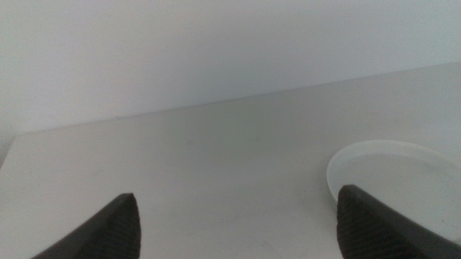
(1) From the tips of the fingers, how far forward along the approach axis is the white bowl at (403, 180)? [mm] Just the number.
Solution: 310
(2) On which side, left or right, of the fingers is the white bowl at (403, 180)?
Solution: right
